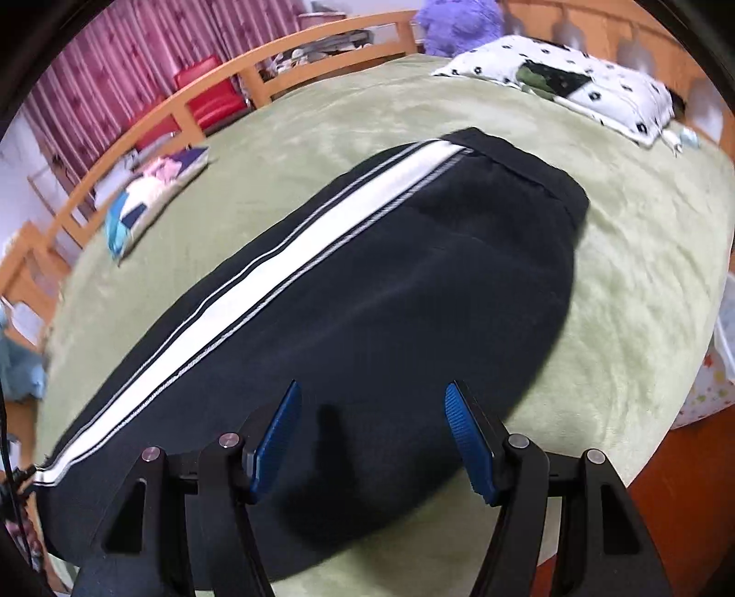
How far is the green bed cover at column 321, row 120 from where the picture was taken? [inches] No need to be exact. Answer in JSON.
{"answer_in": 20}

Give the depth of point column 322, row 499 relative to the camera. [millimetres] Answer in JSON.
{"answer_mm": 132}

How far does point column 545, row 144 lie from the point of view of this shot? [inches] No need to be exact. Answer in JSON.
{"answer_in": 11}

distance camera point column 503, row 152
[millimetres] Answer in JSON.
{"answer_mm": 206}

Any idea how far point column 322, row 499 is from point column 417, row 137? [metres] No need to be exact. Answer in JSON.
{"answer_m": 0.43}

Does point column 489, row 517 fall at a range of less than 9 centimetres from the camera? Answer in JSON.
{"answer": false}

